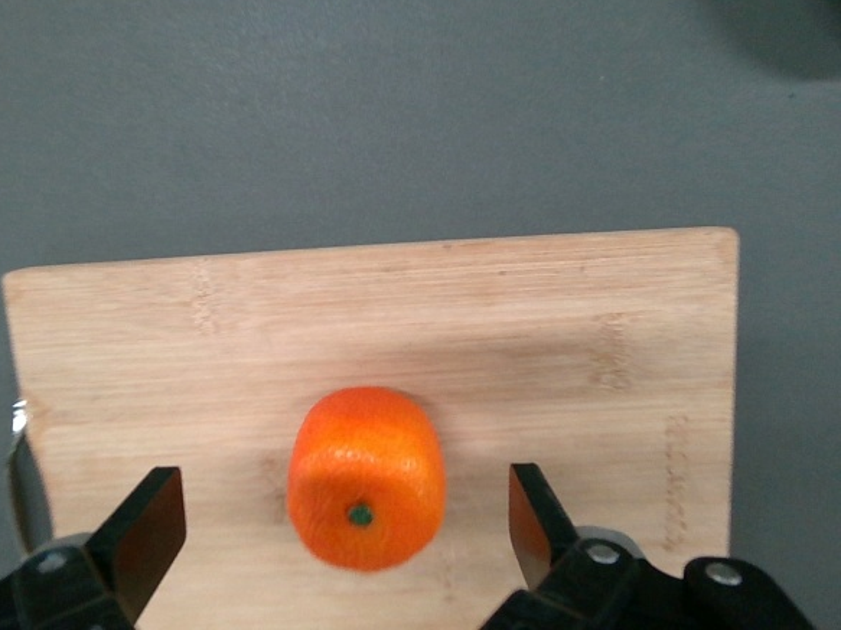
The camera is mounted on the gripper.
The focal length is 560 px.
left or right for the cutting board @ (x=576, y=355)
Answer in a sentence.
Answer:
Compared with the jaws, the cutting board @ (x=576, y=355) is off to the right.
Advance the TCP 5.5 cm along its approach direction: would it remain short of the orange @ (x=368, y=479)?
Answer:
no
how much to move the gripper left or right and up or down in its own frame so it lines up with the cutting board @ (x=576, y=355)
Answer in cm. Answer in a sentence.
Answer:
Move the gripper 9.7 cm to the right and 2.5 cm up.
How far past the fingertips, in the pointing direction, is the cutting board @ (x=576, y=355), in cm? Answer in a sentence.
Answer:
The remaining forward travel before the fingers are even with the cutting board @ (x=576, y=355) is 9.1 cm.
